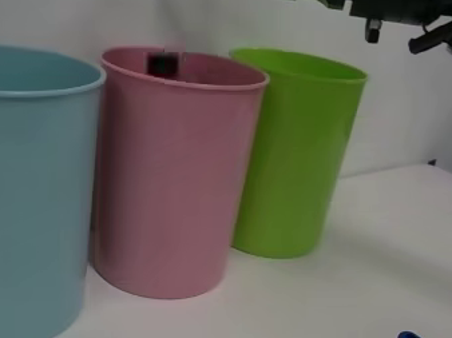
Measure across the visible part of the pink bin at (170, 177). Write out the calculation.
Real size: about 25.5 cm
Opposite edges: (156, 296), (187, 54)
Apparent size = sqrt((187 - 156)^2 + (296 - 54)^2) = 244 px
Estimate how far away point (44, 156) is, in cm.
37.2
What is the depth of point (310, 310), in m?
0.526
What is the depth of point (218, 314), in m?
0.503
